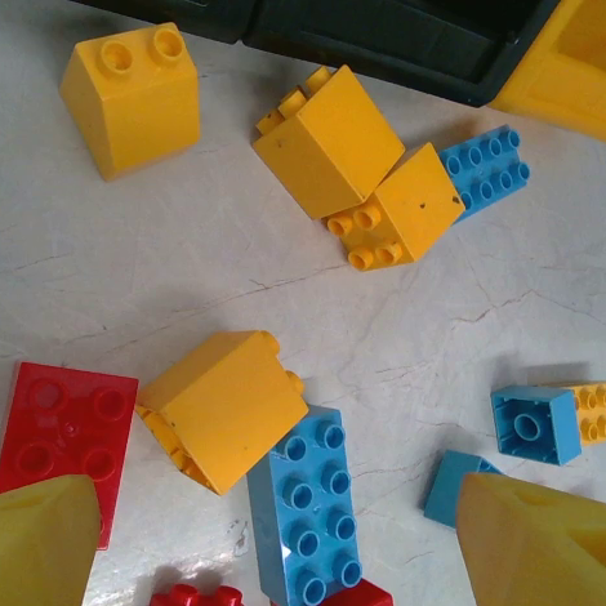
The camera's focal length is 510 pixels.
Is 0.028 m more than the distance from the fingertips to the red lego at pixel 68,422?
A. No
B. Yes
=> A
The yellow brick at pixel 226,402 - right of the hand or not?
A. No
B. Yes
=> A
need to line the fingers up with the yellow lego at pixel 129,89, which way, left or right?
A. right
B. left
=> B
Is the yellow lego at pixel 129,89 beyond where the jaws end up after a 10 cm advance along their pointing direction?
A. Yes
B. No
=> B
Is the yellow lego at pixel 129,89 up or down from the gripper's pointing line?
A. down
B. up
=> B
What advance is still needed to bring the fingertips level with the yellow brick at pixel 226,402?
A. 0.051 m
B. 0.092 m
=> A
